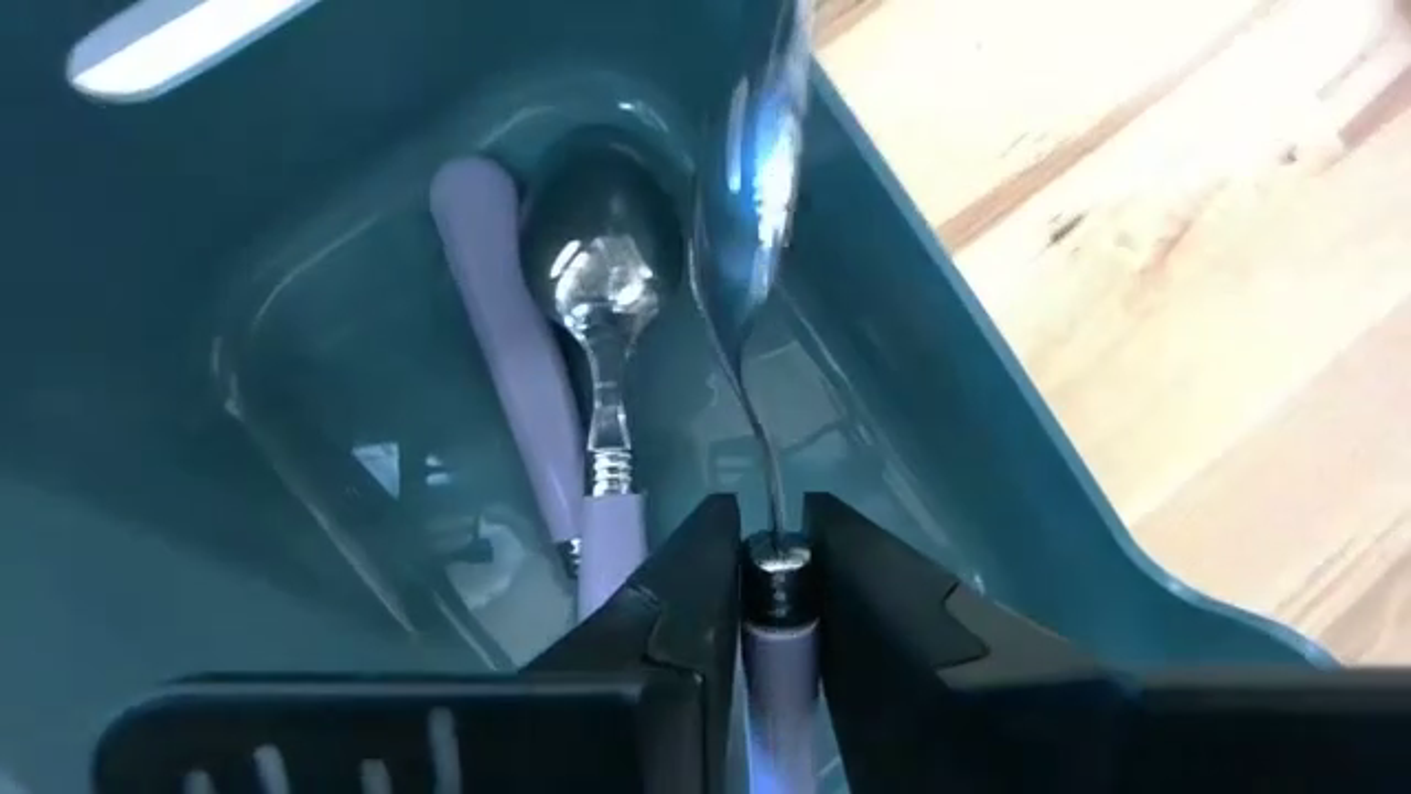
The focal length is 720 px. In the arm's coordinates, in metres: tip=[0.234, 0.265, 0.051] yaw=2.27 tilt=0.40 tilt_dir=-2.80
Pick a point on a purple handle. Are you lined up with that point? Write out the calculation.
Purple handle: pixel (472, 186)
Going straight down, the gripper lands at: (717, 491)
Error right in the picture ≈ -0.054 m
Error up in the picture ≈ 0.066 m
Picture right, in the arm's axes = (cos(yaw), sin(yaw)) = (cos(2.27), sin(2.27)) = (-0.644, 0.765)
Picture up, in the arm's axes = (-sin(yaw), cos(yaw)) = (-0.765, -0.644)
Move = error right × picture right + error up × picture up = -0.054 × (-0.644, 0.765) + 0.066 × (-0.765, -0.644) = (-0.016, -0.084) m
Goal = tip + move = (0.234, 0.265) + (-0.016, -0.084) = (0.218, 0.181) m
Distance to move = √((-0.016)² + (-0.084)²) = 0.086 m
Lined up (within 0.02 m)? 0.086 ≥ 0.02, so no
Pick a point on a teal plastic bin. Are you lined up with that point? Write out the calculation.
Teal plastic bin: pixel (243, 365)
Going straight down, the gripper lands at: (717, 491)
Error right in the picture ≈ -0.099 m
Error up in the picture ≈ 0.028 m
Picture right, in the arm's axes = (cos(yaw), sin(yaw)) = (cos(2.27), sin(2.27)) = (-0.644, 0.765)
Picture up, in the arm's axes = (-sin(yaw), cos(yaw)) = (-0.765, -0.644)
Move = error right × picture right + error up × picture up = -0.099 × (-0.644, 0.765) + 0.028 × (-0.765, -0.644) = (0.042, -0.094) m
Goal = tip + move = (0.234, 0.265) + (0.042, -0.094) = (0.276, 0.171) m
Distance to move = √(0.042² + (-0.094)²) = 0.103 m
Lined up (within 0.02 m)? 0.103 ≥ 0.02, so no
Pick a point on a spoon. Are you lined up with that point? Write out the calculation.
Spoon: pixel (605, 245)
Going straight down, the gripper lands at: (717, 491)
Error right in the picture ≈ -0.027 m
Error up in the picture ≈ 0.052 m
Picture right, in the arm's axes = (cos(yaw), sin(yaw)) = (cos(2.27), sin(2.27)) = (-0.644, 0.765)
Picture up, in the arm's axes = (-sin(yaw), cos(yaw)) = (-0.765, -0.644)
Move = error right × picture right + error up × picture up = -0.027 × (-0.644, 0.765) + 0.052 × (-0.765, -0.644) = (-0.022, -0.054) m
Goal = tip + move = (0.234, 0.265) + (-0.022, -0.054) = (0.212, 0.211) m
Distance to move = √((-0.022)² + (-0.054)²) = 0.058 m
Lined up (within 0.02 m)? 0.058 ≥ 0.02, so no
